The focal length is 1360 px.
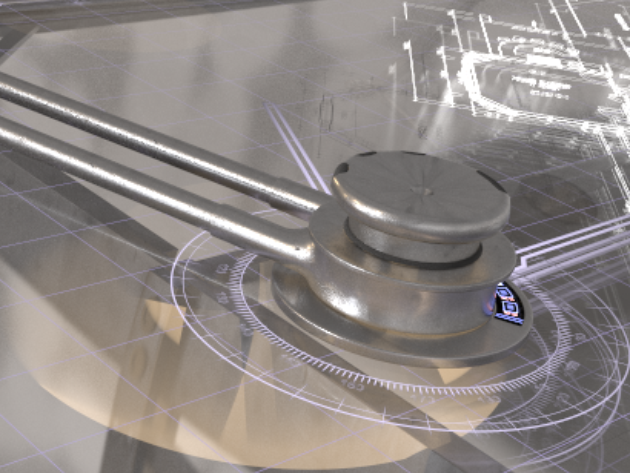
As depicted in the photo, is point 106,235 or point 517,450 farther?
point 106,235

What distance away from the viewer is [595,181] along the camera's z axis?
944 millimetres

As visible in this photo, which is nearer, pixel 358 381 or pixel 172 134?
pixel 358 381

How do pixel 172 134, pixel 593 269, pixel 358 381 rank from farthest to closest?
pixel 172 134 > pixel 593 269 > pixel 358 381

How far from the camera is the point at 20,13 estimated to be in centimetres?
110

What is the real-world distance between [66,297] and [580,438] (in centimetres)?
26

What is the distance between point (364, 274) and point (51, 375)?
0.53 ft

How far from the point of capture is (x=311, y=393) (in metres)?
0.63

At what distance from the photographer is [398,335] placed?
681 mm

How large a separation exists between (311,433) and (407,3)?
79cm

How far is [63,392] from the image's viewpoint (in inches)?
23.6

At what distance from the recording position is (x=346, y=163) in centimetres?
73

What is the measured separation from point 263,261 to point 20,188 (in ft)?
0.51

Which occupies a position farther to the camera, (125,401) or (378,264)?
(378,264)

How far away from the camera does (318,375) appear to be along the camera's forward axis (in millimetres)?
647

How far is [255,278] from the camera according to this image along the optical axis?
2.39 feet

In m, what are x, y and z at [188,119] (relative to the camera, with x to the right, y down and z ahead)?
(-0.09, -0.08, 0.94)

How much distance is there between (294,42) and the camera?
3.74ft

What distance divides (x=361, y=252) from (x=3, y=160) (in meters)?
0.26

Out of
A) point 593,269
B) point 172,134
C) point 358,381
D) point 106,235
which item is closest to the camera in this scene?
point 358,381

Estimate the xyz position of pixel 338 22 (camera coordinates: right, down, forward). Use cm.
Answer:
(2, -19, 122)

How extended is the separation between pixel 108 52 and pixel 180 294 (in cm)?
39

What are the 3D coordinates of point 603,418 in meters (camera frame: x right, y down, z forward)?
(0.14, 0.09, 0.65)
